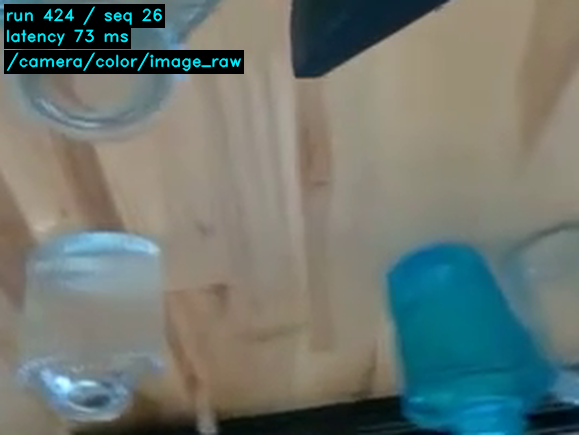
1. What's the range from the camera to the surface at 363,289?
42.7 cm
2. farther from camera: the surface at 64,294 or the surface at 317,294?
the surface at 317,294
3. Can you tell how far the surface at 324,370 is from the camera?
50.1 cm
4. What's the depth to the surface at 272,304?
42.4 cm
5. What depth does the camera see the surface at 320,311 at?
43.8 cm
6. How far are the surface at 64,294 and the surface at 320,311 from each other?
16.7 cm
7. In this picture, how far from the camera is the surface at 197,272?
38.6 cm
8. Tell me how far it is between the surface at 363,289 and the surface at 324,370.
9.9 cm
